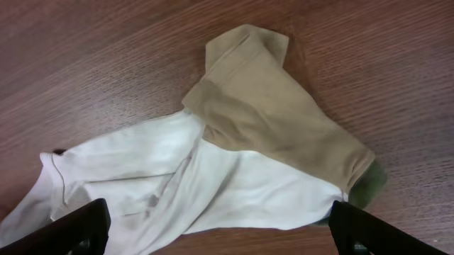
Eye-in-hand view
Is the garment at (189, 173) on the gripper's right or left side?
It's left for the garment at (189, 173).
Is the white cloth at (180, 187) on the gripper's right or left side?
It's left for the white cloth at (180, 187).
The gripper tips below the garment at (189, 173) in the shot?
Yes.
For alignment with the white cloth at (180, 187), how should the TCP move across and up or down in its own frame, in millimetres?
You'd move 40 millimetres to the left and 63 millimetres down.
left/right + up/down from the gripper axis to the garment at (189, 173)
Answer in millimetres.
The in-plane displacement from the gripper axis to the garment at (189, 173) amounts to 32 millimetres to the left and 51 millimetres down.
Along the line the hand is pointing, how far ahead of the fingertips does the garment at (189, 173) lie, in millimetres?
96 millimetres along the approach axis.
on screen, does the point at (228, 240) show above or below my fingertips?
In the image, the point at (228, 240) is below the fingertips.
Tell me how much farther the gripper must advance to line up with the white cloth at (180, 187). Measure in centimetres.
Around 9.1 centimetres to go.
